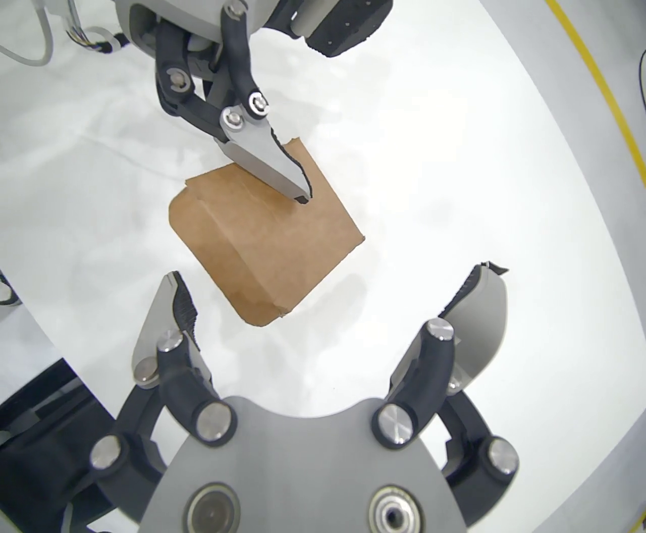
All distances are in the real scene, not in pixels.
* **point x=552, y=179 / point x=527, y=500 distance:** 44.0 cm.
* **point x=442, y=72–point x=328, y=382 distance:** 36.0 cm.
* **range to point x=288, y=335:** 24.5 cm.
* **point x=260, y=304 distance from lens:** 12.3 cm.
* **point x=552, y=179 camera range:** 27.2 cm.
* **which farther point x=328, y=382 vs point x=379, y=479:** Point x=328, y=382.
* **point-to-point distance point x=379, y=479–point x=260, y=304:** 8.9 cm.
